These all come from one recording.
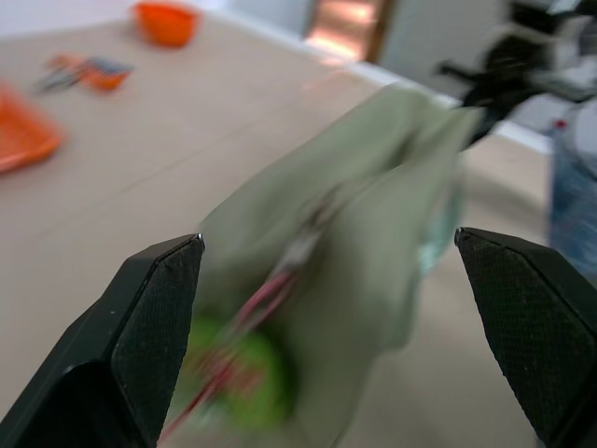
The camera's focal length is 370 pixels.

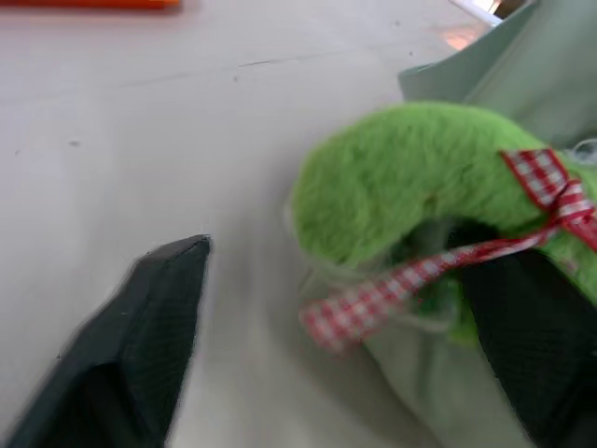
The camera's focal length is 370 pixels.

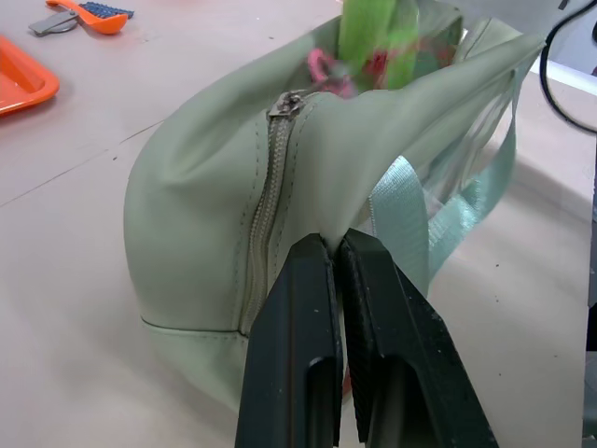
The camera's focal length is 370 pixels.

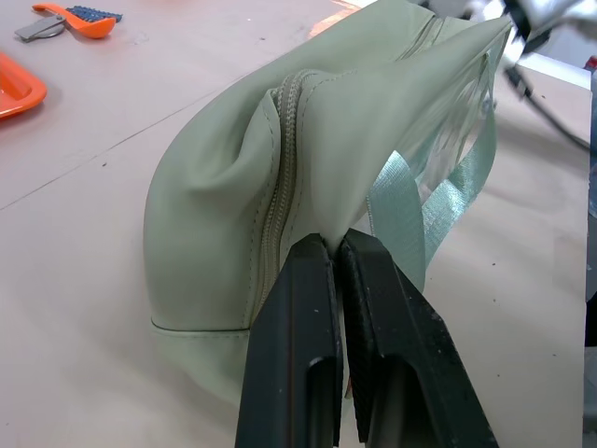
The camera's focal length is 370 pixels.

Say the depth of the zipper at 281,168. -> That's 108 millimetres.
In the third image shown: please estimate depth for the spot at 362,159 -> Looks like 93 millimetres.
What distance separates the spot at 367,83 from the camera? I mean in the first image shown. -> The spot at 367,83 sits about 711 millimetres away.
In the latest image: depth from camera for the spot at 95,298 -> Looks like 215 millimetres.
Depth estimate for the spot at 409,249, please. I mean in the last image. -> 128 millimetres or so.
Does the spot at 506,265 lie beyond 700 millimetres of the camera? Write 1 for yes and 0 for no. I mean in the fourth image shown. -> 0
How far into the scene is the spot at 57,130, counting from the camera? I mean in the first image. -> Estimated at 384 millimetres.
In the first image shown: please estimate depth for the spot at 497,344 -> 83 millimetres or so.
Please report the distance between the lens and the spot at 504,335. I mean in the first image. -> The spot at 504,335 sits about 81 millimetres away.
